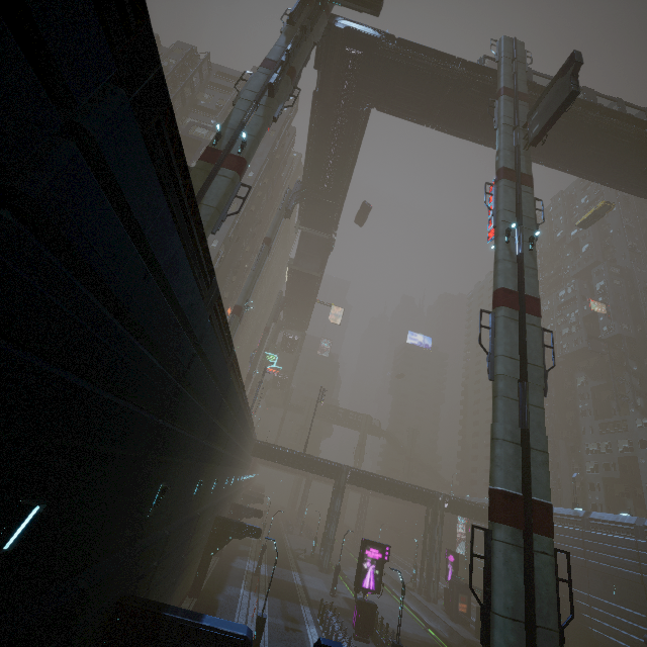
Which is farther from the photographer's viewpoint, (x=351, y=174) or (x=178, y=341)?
(x=351, y=174)

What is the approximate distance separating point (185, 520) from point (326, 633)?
49.9ft

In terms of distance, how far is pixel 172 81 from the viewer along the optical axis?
4578 cm

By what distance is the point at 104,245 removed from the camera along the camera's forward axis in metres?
3.92

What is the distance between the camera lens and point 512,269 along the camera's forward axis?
53.3ft

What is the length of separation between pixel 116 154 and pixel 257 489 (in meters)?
86.3

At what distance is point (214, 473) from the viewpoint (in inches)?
750

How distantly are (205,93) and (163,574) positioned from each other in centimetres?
5709

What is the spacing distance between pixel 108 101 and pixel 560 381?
79.5 m

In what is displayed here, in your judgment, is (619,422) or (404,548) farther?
(404,548)

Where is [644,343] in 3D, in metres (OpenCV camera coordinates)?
(50.35, 3.09, 50.75)

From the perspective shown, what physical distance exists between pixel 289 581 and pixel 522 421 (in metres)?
30.6

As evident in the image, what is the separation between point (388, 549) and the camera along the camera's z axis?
1003 inches

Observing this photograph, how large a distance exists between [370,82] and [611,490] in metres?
66.2

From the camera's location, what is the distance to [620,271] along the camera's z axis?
5822 centimetres

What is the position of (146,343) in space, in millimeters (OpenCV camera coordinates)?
(-3235, 359, 5898)

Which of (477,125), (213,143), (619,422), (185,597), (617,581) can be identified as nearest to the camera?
(213,143)

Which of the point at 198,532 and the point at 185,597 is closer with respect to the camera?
the point at 198,532

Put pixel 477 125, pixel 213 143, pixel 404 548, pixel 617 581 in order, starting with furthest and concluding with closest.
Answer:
pixel 404 548, pixel 617 581, pixel 477 125, pixel 213 143

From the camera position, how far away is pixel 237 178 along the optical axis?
16.1 meters

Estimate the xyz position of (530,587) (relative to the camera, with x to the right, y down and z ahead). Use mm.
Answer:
(6680, 8542, 10453)

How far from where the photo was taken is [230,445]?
67.9 ft

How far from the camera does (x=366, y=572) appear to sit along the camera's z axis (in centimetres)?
2470
